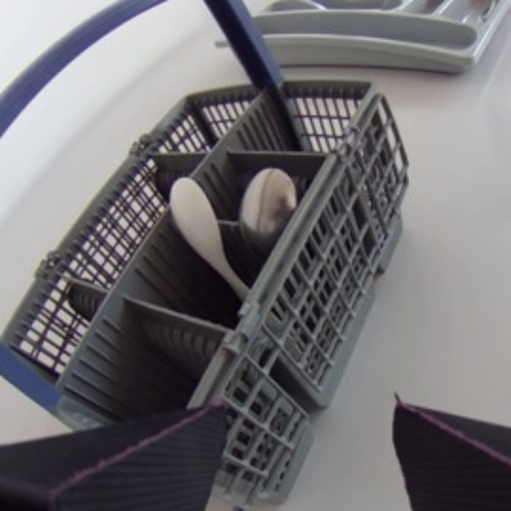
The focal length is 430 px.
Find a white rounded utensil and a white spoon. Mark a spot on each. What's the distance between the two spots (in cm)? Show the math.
White rounded utensil: pixel (269, 201), depth ≈ 18.0 cm
White spoon: pixel (193, 212), depth ≈ 19.5 cm
Gap across the image ≈ 3.7 cm
Depth gap = 19.5 − 18.0 = 1.5 cm
Total distance = √(gap across the image² + depth gap²) = √(3.7² + 1.5²) = 4.0 cm
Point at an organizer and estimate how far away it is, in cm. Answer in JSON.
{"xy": [139, 341], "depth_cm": 20.2}
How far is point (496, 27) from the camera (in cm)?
44.4
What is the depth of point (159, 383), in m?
0.22
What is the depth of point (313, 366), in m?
0.21
